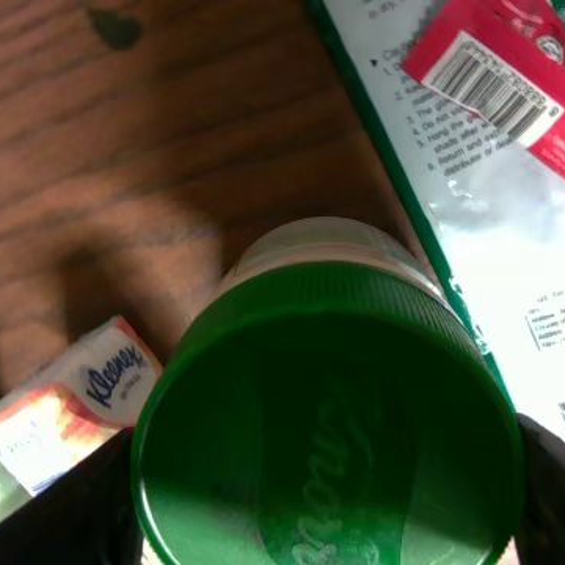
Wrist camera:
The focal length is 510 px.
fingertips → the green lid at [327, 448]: 1.8 centimeters
